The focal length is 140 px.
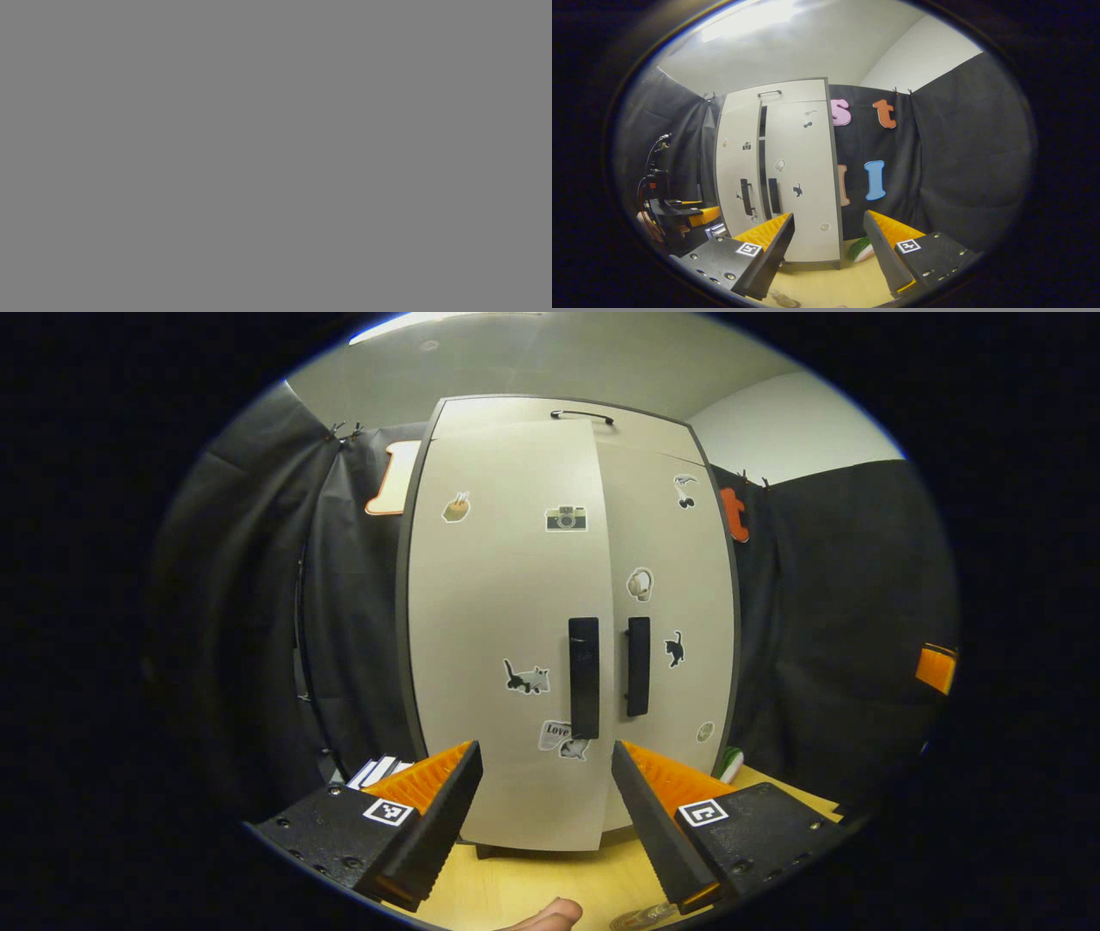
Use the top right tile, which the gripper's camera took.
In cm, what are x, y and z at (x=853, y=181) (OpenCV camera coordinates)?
(17.5, 17.7, 86.5)

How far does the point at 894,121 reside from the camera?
3.151 feet

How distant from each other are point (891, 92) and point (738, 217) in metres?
1.481

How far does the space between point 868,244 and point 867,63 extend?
8.293 ft

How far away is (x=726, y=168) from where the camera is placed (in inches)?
17.46

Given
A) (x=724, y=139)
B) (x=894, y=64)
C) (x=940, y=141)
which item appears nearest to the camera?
(x=724, y=139)

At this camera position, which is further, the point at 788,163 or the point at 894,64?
the point at 894,64

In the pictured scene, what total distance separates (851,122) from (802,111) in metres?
0.468

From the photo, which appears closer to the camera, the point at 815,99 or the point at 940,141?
the point at 815,99

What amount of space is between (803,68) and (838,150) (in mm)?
1826

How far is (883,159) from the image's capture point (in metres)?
0.907

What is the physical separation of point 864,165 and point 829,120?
0.485m

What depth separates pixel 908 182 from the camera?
899 mm

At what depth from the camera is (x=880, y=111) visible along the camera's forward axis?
95.4 cm

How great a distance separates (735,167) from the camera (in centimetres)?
43.7

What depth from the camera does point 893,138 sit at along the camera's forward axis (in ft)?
3.099

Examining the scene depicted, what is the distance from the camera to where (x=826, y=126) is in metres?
0.532

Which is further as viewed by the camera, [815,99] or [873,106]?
[873,106]

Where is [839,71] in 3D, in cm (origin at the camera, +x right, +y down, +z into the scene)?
(20.8, -162.7, 188.5)

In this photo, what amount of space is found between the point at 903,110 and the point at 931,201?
0.887 meters

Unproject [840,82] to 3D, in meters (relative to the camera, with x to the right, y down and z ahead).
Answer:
(0.253, -1.570, 2.189)

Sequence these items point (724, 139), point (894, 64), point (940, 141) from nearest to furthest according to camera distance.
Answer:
point (724, 139) < point (940, 141) < point (894, 64)

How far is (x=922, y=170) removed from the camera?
91.6 centimetres
